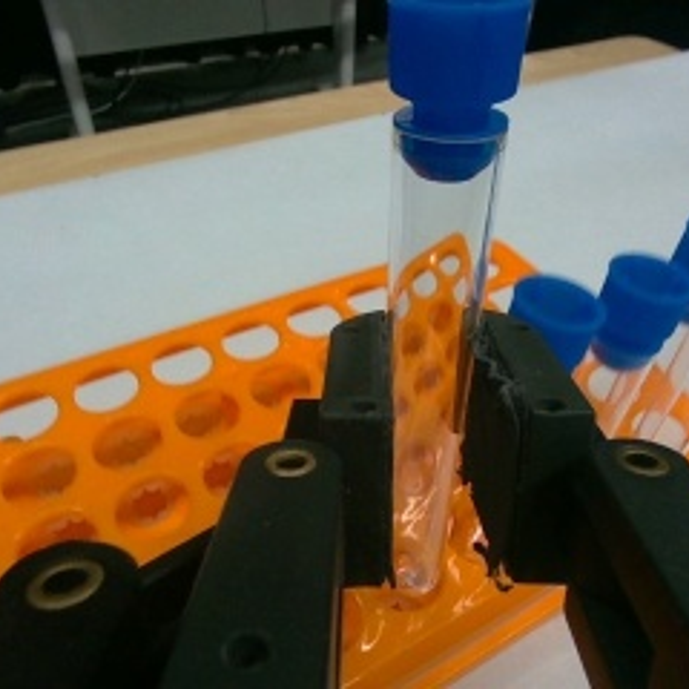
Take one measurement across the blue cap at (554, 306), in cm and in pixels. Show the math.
Real span ~ 1.4 cm
Edge pixels: (525, 279), (589, 340)
Span in the image = sqrt((589 - 525)**2 + (340 - 279)**2) = 88 px
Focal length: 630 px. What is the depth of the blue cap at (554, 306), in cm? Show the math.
Depth = focal length * real span / span in the image = 630 * 1.4 / 88 = 10.0 cm
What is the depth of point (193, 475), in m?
0.161
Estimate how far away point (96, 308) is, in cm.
27.9
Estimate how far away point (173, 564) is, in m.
0.068
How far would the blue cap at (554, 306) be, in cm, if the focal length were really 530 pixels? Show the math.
Depth = focal length * real span / span in the image = 530 * 1.4 / 88 = 8.4 cm
